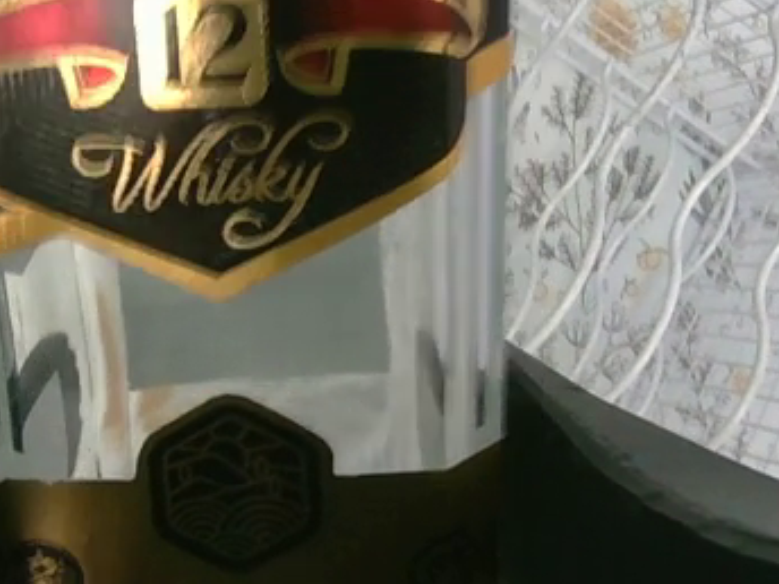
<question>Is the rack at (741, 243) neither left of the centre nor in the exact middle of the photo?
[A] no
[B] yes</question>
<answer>B</answer>
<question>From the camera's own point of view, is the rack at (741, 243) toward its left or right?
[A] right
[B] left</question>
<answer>A</answer>
